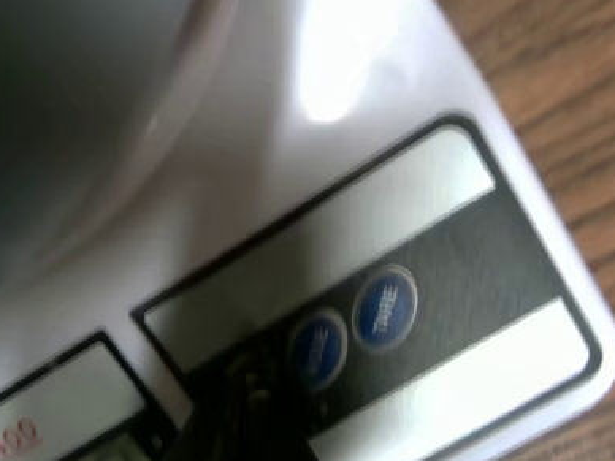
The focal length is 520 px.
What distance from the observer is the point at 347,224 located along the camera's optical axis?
0.295 feet

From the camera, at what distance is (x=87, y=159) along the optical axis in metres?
0.085

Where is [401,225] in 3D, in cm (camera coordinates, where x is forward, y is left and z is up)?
(9.1, -1.6, 0.1)

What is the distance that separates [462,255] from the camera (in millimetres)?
93

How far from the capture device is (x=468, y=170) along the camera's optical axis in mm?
90

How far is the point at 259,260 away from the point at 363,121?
0.030 meters

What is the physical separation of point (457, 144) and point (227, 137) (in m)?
0.038

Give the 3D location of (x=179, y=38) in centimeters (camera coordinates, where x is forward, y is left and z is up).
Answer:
(8.3, 2.1, 3.2)

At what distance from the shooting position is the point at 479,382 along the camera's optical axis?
9.8 centimetres

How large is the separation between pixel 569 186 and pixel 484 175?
3.2 centimetres

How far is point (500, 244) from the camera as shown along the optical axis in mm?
93

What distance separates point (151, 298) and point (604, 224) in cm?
9.2

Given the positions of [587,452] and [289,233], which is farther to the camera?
[587,452]

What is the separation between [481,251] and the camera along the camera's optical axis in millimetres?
93

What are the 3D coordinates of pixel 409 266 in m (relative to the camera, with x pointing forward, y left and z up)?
(0.092, -0.017, -0.006)

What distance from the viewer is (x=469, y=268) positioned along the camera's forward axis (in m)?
0.093

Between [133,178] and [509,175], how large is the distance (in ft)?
0.208

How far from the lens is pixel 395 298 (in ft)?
0.306

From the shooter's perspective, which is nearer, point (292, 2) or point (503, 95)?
point (292, 2)

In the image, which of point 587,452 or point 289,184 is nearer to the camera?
point 289,184
